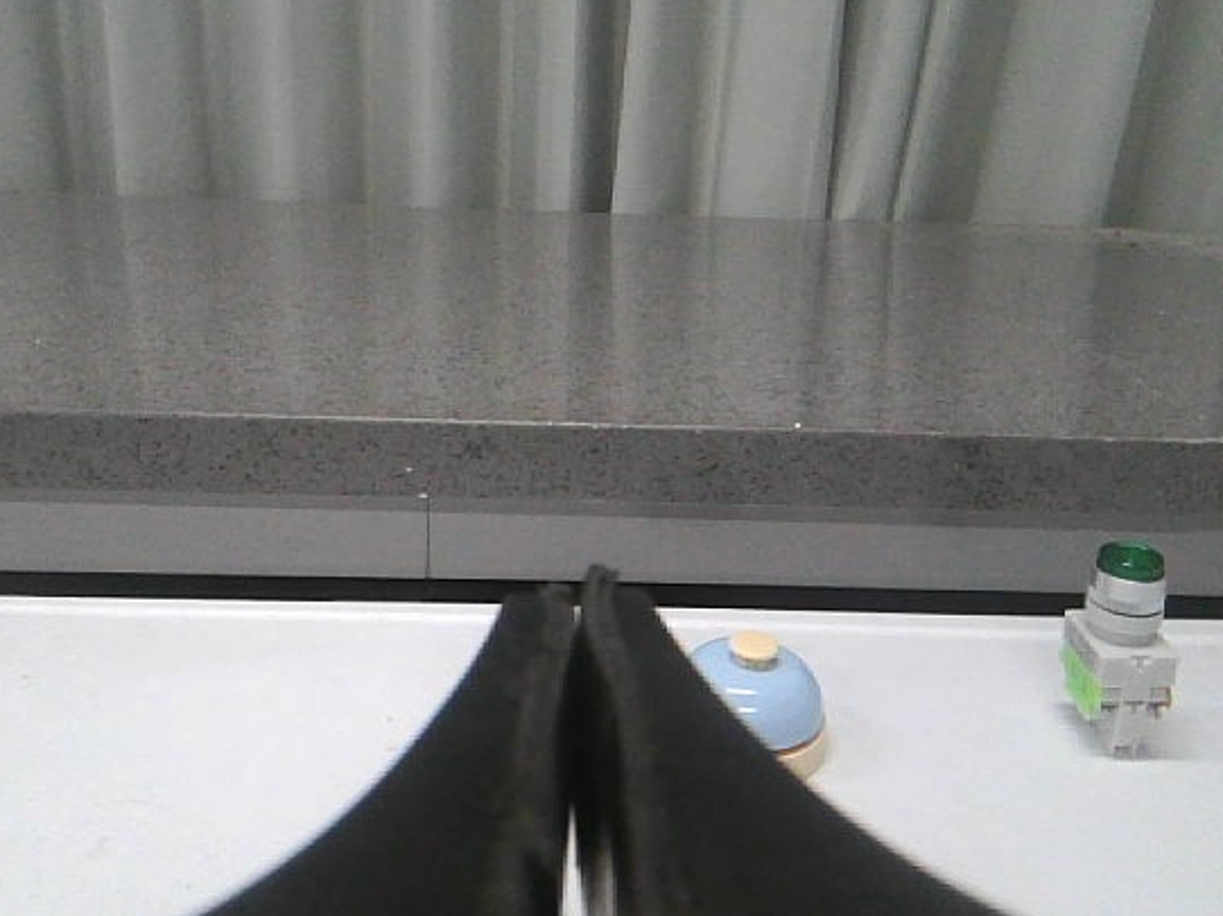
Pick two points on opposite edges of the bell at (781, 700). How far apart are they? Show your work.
Real span ≈ 5.6 cm
Opposite edges: (723, 638), (823, 745)
Span in the image = √((823 - 723)² + (745 - 638)²) = 146 px
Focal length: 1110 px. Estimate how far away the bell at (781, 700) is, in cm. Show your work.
Depth = focal length · real span / span in the image = 1110 · 5.6 / 146 = 42.6 cm
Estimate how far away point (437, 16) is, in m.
1.056
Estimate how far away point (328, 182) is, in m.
1.123
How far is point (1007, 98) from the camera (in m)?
1.137
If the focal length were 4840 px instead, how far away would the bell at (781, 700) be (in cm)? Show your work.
Depth = focal length · real span / span in the image = 4840 · 5.6 / 146 = 185.6 cm
